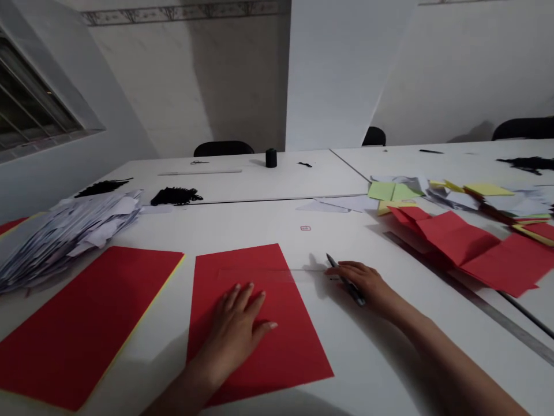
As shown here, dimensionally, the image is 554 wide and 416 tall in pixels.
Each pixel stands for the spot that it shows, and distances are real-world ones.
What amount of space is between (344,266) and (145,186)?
82.0 centimetres

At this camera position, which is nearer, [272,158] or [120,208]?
[120,208]

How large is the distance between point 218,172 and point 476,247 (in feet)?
2.993

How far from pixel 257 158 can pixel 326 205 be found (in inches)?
22.52

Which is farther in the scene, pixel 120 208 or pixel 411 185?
pixel 411 185

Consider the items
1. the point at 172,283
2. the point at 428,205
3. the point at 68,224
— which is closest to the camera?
the point at 172,283

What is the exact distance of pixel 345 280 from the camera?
35.5 centimetres

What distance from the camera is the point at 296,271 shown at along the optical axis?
41.3cm

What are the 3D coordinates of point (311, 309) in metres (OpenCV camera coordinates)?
(0.061, 0.249, 0.345)

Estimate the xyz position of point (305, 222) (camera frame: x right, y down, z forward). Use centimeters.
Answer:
(8.2, 5.8, 55.5)

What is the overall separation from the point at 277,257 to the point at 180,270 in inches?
9.02

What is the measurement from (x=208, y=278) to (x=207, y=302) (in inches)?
2.36

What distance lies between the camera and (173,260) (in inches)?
16.56

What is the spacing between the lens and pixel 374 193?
0.691 metres

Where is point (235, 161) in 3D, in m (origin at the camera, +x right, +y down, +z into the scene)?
(-0.227, -0.334, 0.961)

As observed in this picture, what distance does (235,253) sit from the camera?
45.0 centimetres

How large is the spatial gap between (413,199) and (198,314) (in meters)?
0.765

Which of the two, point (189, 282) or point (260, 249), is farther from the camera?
point (260, 249)

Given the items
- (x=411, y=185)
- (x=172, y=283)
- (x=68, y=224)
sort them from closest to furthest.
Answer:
(x=172, y=283)
(x=68, y=224)
(x=411, y=185)

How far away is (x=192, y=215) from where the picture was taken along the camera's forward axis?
565 mm

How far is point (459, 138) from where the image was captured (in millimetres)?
2196

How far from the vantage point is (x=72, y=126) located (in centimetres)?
109.6

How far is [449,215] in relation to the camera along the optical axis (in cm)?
57.5
